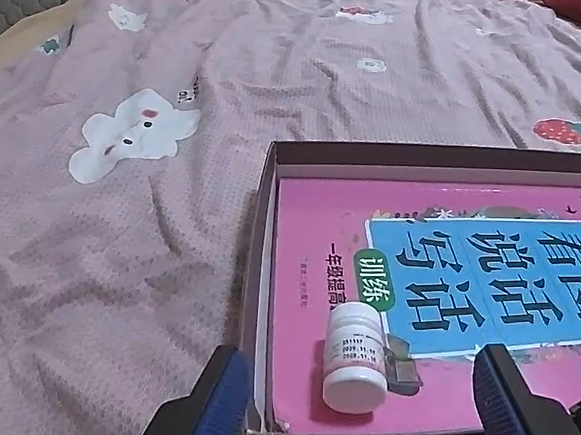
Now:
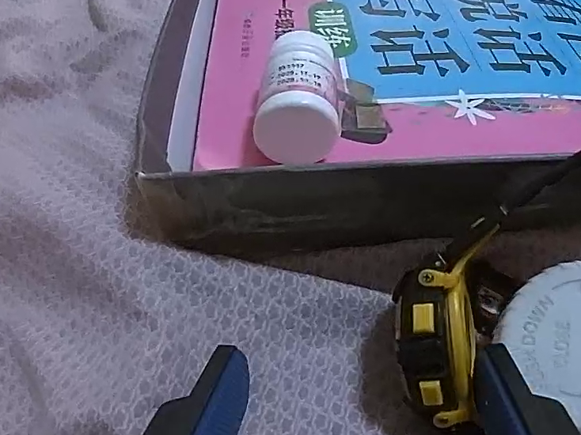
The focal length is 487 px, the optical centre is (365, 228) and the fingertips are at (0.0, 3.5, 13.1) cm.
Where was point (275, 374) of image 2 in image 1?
out of view
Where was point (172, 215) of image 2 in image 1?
out of view
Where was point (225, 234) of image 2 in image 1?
out of view
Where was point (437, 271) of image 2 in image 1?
out of view
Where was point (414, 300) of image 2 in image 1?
out of view
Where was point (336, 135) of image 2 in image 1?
[384, 398]
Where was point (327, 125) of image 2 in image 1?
[378, 392]
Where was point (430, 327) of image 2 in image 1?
out of view
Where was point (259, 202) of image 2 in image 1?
out of view
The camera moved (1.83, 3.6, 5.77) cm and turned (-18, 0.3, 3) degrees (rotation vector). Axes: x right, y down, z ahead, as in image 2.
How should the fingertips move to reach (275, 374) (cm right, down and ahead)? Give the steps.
Same point in image 1: out of view, so can't triangulate
Depth by eye ≈ 12.5 cm
Right of the camera ≈ -2.4 cm
Down from the camera ≈ 3.9 cm
Offset = (right, down, depth) − fingertips = (-2.4, 3.9, 12.5) − (0.0, 3.5, 13.1) = (-2.4, 0.4, -0.6) cm
Would closing now pinch that exact spot? maybe
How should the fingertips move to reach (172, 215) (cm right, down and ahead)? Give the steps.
Same point in image 1: out of view, so can't triangulate
Depth by eye ≈ 13.0 cm
Right of the camera ≈ -5.4 cm
Down from the camera ≈ -0.4 cm
Offset = (right, down, depth) − fingertips = (-5.4, -0.4, 13.0) − (0.0, 3.5, 13.1) = (-5.4, -3.9, -0.1) cm
Would closing now pinch that exact spot? no
